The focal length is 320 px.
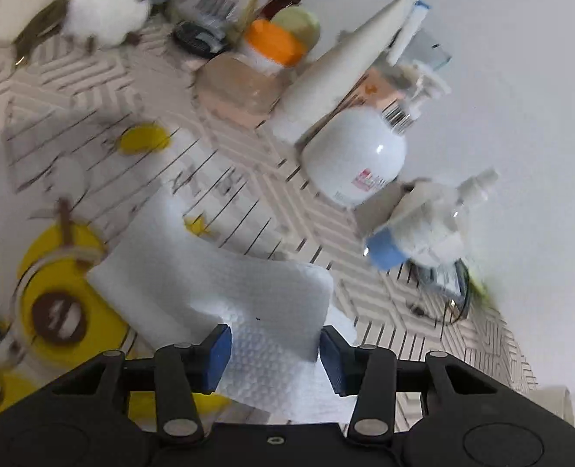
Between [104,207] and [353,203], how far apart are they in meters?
0.205

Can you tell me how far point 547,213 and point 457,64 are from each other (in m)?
0.236

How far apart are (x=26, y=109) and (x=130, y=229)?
136 millimetres

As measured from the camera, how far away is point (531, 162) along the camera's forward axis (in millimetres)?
333

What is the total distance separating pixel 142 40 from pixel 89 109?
0.125 metres

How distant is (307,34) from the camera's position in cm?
31.1

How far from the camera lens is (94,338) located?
0.125 meters

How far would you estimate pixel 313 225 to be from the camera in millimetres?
264

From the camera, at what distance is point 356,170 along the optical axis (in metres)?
0.256

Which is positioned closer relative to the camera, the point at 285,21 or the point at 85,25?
the point at 85,25

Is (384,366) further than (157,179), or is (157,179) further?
(157,179)

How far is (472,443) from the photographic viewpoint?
0.144 feet

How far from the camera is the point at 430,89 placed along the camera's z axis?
218 mm

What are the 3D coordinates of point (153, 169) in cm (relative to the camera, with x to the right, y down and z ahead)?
(-8.1, -4.0, 18.3)

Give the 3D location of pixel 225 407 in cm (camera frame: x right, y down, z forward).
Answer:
(-3.0, 8.5, 13.9)

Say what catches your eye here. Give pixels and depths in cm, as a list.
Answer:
- folded white paper towel [237,281]: 14.9 cm

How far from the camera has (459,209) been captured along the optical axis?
0.224 meters

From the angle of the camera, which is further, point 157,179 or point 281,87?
point 281,87
